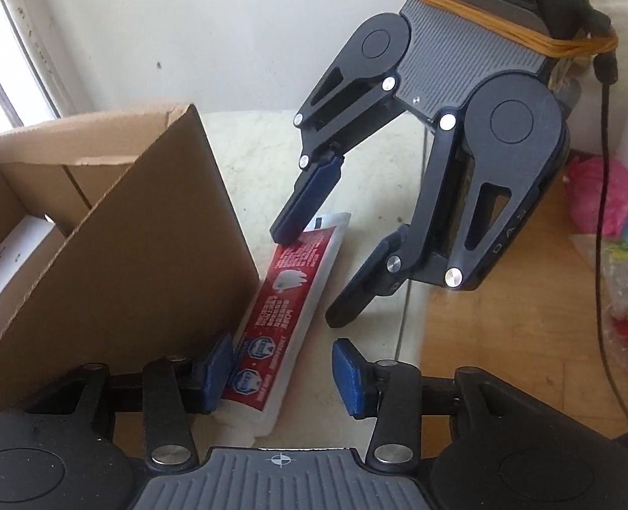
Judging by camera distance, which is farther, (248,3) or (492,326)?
(492,326)

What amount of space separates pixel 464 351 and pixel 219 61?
824 millimetres

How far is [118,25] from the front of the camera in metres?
0.605

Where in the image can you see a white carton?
[5,259]

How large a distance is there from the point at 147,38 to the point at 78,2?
207mm

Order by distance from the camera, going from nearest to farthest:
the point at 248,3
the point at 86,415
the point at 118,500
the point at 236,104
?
the point at 118,500, the point at 86,415, the point at 248,3, the point at 236,104

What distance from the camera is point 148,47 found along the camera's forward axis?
2.124 ft

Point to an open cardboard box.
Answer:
(161, 228)

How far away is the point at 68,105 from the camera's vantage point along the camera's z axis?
679mm

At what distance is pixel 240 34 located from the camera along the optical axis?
1.977 ft

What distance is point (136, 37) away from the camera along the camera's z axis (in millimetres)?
628

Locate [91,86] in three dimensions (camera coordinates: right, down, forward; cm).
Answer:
(-53.4, -41.7, 72.9)

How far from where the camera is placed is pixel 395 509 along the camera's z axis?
49 mm

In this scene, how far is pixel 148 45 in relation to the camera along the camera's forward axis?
64.3 cm

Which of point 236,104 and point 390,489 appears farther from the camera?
point 236,104

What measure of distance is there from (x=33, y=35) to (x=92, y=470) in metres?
0.907

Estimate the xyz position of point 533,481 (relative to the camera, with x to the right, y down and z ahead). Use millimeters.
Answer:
(41, 40, 50)

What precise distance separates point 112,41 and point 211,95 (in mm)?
269

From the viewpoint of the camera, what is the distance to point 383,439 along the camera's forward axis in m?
0.067
